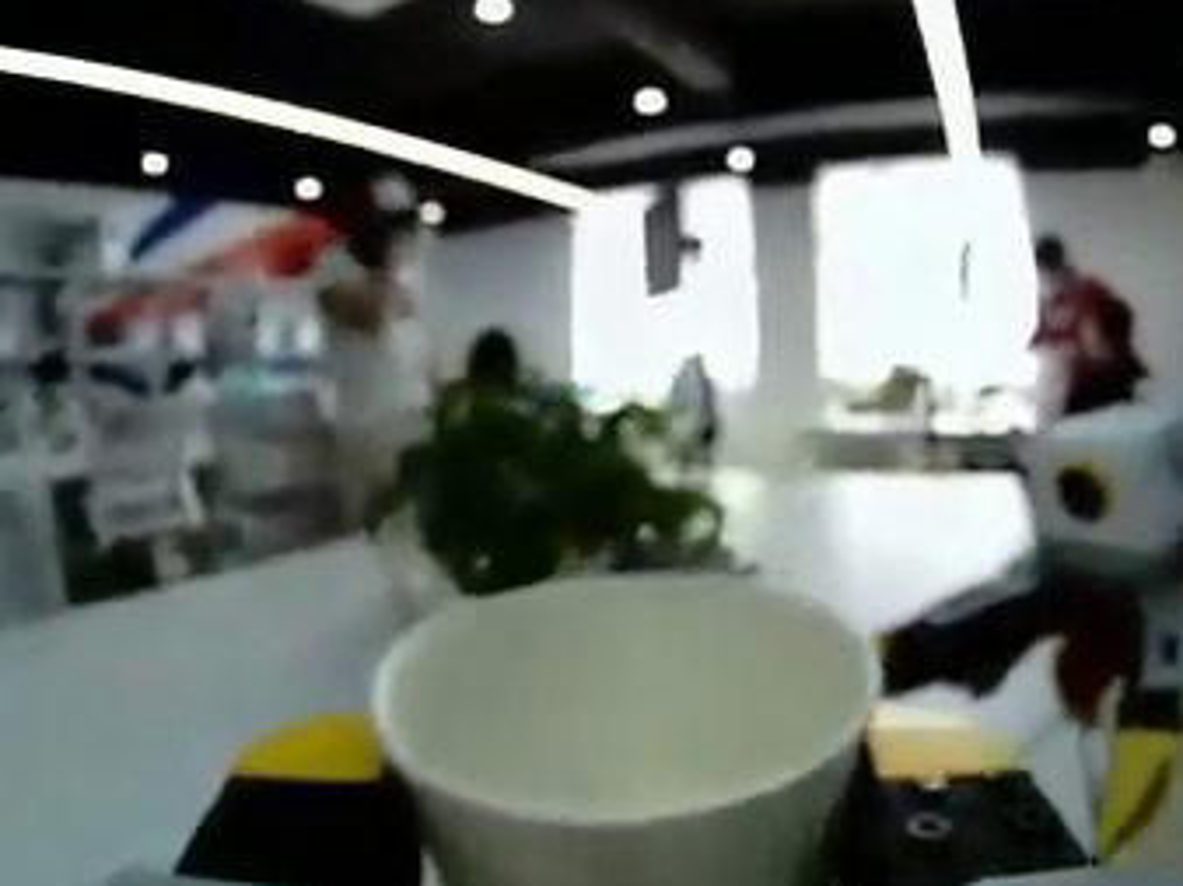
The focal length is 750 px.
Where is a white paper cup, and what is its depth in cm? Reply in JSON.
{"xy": [621, 754], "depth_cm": 12.2}
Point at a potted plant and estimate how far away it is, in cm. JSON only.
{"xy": [526, 485], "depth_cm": 74.0}
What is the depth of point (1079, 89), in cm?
352.7
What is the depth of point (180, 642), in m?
0.771
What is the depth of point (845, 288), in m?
5.171
